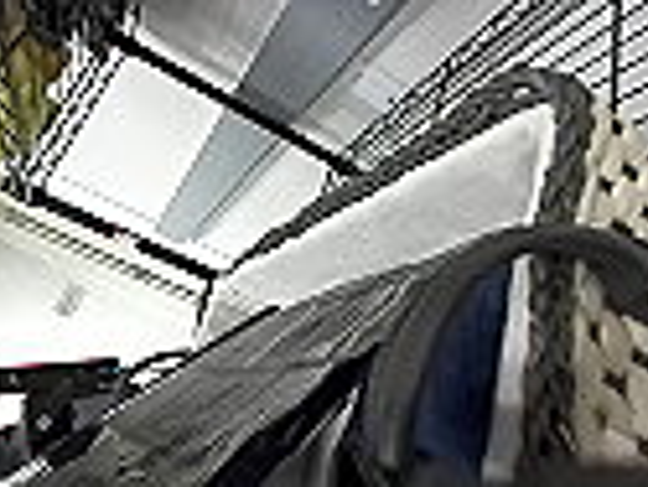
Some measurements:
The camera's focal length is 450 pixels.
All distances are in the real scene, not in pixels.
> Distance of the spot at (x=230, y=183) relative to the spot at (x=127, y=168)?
About 0.378 m apart.
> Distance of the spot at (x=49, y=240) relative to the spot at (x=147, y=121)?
About 2.014 m apart.
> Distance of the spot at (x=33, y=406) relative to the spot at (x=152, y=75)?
About 0.749 m apart.
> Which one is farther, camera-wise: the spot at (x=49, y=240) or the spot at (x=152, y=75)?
The more distant is the spot at (x=49, y=240).
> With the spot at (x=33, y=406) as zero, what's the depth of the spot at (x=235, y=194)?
0.906 m more distance.
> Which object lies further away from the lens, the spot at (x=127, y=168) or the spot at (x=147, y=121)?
It would be the spot at (x=127, y=168).
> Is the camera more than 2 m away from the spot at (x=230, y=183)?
No
